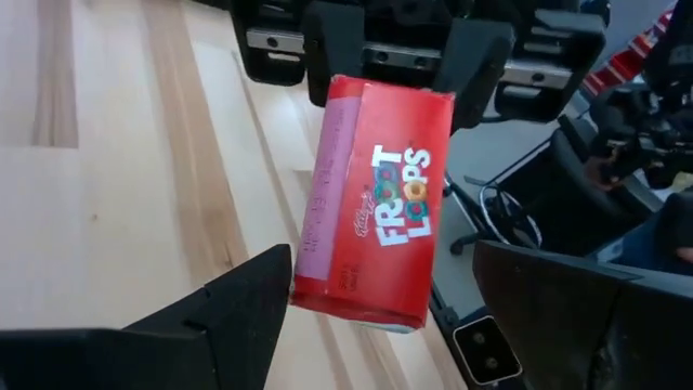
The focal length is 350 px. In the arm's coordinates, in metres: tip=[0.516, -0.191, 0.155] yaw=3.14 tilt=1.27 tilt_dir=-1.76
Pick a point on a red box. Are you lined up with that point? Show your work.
Red box: at (366, 249)
Spot straight below the gripper: (382, 259)
Offset right in the image ≈ -0.010 m
Offset up in the image ≈ -0.006 m, after correcting for the viewing angle (in raw pixels, the point is above the landing spot)
Image right, in the arm's axes = (cos(yaw), sin(yaw)) = (cos(3.14), sin(3.14)) = (-1.000, 0.002)
Image up, in the arm's axes = (-sin(yaw), cos(yaw)) = (-0.002, -1.000)
Move = offset right × image right + offset up × image up = -0.010 × (-1.000, 0.002) + (-0.006) × (-0.002, -1.000) = (0.010, 0.006) m
Target = tip + move = (0.516, -0.191) + (0.010, 0.006) = (0.526, -0.185) m
Length of the move = √(0.010² + 0.006²) = 0.012 m
Lined up (within 0.02 m)? 0.012 < 0.02, so yes
